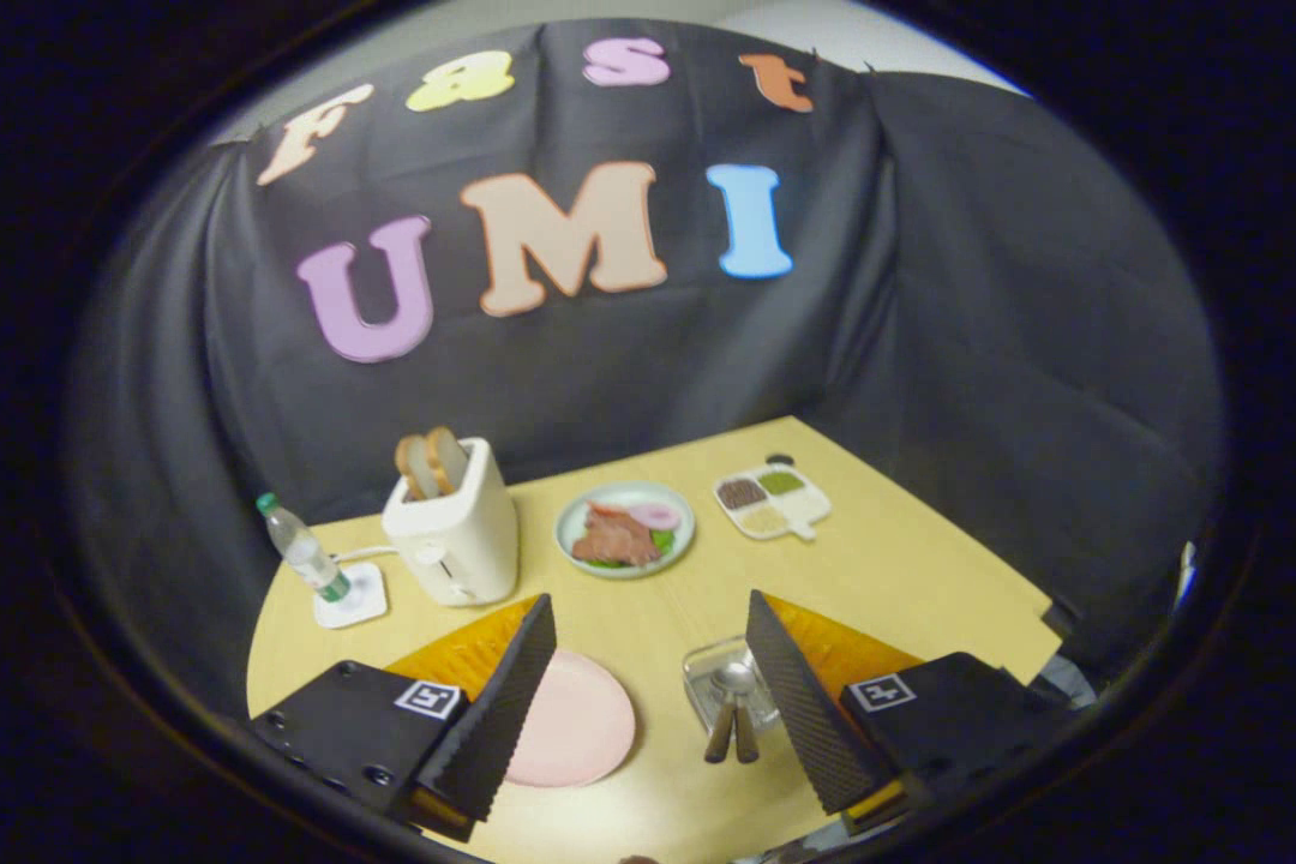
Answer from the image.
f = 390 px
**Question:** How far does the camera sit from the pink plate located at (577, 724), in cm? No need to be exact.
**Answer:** 29

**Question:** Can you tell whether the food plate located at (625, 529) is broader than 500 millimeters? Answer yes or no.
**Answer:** no

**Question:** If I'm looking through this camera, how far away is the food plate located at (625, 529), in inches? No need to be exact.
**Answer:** 20

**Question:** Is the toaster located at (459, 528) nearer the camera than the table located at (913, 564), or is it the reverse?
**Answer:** toaster

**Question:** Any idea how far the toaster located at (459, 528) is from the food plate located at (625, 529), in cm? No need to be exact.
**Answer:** 22

